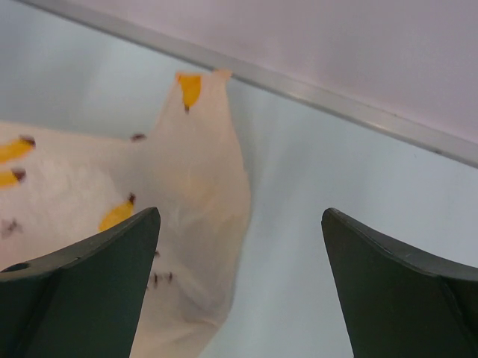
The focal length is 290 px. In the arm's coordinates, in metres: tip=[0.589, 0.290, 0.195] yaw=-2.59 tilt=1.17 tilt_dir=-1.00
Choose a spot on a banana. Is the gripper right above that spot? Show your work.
Banana: pixel (110, 218)
Spot straight below the gripper: (246, 237)
Gap right in the image ≈ -0.135 m
Gap up in the image ≈ 0.016 m
Image right, in the arm's axes = (cos(yaw), sin(yaw)) = (cos(-2.59), sin(-2.59)) = (-0.852, -0.524)
Image up, in the arm's axes = (-sin(yaw), cos(yaw)) = (0.524, -0.852)
Move = gap right · image right + gap up · image up = -0.135 · (-0.852, -0.524) + 0.016 · (0.524, -0.852) = (0.123, 0.057) m
New position = tip + move = (0.589, 0.290) + (0.123, 0.057) = (0.712, 0.347) m
Length of the move = √(0.123² + 0.057²) = 0.136 m
Lined up (within 0.02 m)? 0.136 ≥ 0.02, so no
